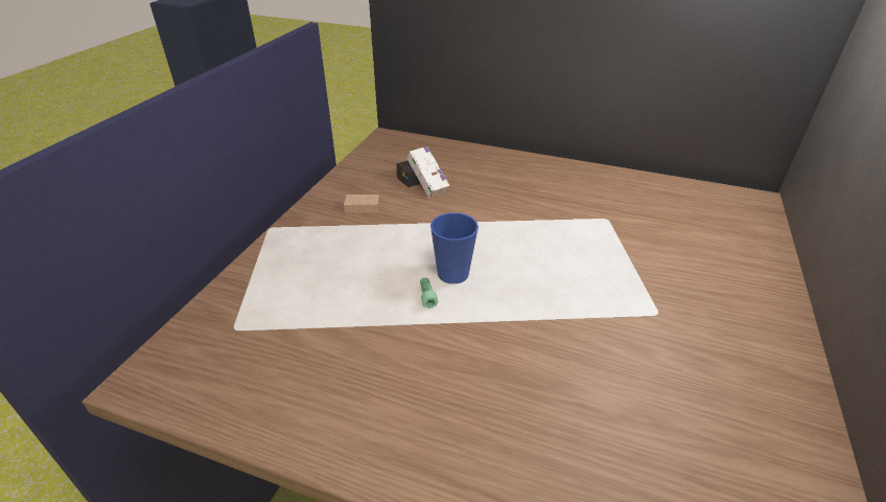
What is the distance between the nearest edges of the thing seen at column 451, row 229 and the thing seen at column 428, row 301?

around 2.3 cm

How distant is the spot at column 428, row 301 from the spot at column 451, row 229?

around 13.0 cm

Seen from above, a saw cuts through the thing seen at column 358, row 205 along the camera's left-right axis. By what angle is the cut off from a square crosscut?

around 89°

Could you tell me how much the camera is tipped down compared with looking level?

around 38°

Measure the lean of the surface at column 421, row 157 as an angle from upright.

around 58°

